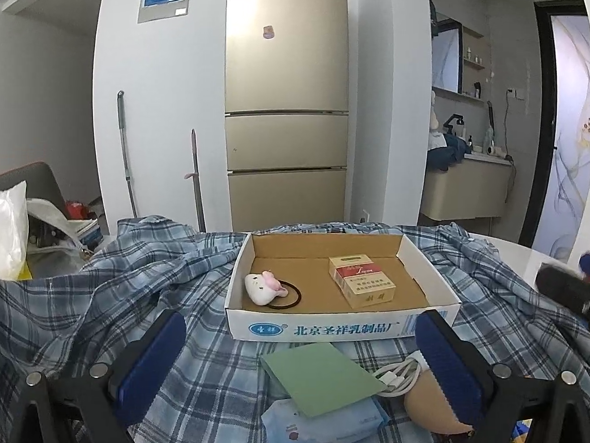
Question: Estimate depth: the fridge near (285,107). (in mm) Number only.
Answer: 1057

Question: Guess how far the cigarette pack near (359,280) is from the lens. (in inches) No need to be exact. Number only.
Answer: 13

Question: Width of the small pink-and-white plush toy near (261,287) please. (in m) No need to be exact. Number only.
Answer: 0.04

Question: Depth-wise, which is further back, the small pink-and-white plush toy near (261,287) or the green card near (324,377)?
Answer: small pink-and-white plush toy

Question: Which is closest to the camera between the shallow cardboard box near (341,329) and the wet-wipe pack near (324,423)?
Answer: wet-wipe pack

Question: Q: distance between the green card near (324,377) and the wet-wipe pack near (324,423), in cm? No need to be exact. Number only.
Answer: 5

